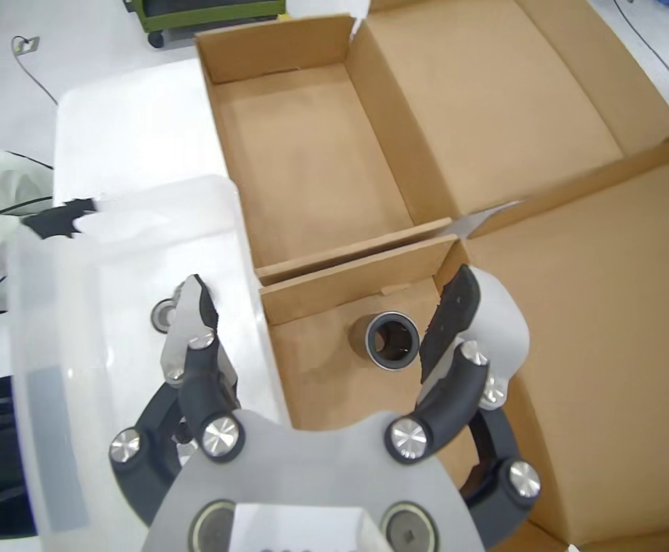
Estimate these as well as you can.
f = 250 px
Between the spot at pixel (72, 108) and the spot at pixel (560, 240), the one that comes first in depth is the spot at pixel (560, 240).
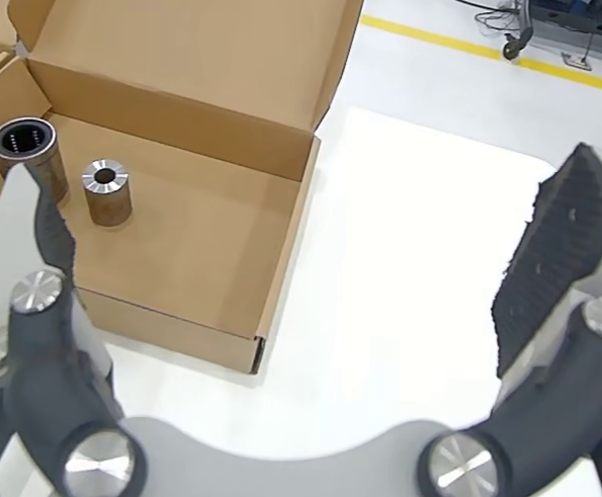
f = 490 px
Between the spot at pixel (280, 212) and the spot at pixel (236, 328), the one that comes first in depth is the spot at pixel (236, 328).
